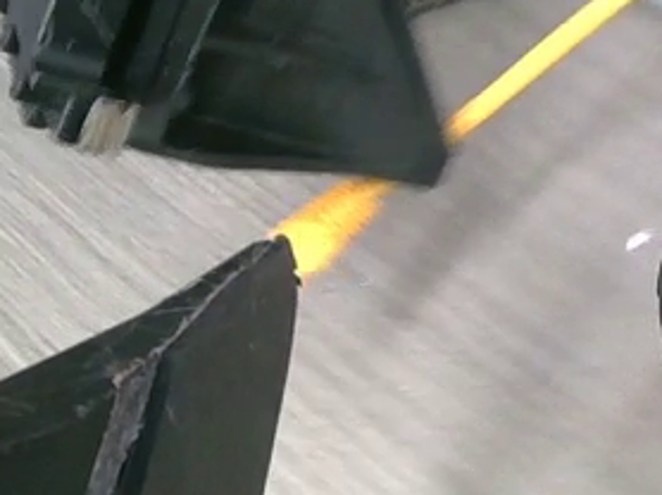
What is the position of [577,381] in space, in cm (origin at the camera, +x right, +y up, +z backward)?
(7.8, -4.3, -29.1)

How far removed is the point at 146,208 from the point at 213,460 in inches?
9.49

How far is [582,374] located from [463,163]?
0.081m

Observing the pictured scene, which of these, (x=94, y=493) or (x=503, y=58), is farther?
(x=503, y=58)

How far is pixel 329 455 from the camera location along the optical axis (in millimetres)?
312

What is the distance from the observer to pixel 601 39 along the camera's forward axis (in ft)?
1.016

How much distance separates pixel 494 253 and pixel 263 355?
0.589 ft

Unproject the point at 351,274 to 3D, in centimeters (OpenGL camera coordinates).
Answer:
(0.8, -0.9, -32.1)

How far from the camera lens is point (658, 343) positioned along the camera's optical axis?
0.285 m

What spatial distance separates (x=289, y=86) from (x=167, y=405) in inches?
3.98

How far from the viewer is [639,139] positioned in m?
0.299

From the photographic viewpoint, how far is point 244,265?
13.5 cm

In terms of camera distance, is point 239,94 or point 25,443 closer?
point 25,443

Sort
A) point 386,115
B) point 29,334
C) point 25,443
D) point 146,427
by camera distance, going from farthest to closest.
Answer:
point 29,334 > point 386,115 > point 146,427 > point 25,443

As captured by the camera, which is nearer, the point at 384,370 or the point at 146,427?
the point at 146,427

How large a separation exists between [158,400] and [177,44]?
0.081m

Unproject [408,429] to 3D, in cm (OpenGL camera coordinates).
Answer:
(2.5, -5.8, -30.5)

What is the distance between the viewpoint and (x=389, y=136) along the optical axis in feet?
0.683

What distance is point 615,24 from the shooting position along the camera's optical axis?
1.014ft

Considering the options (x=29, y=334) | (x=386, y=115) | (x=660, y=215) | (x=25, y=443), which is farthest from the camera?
(x=29, y=334)

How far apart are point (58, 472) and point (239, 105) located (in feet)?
0.387

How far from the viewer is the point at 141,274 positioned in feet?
1.131

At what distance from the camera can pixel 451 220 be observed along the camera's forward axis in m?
0.314
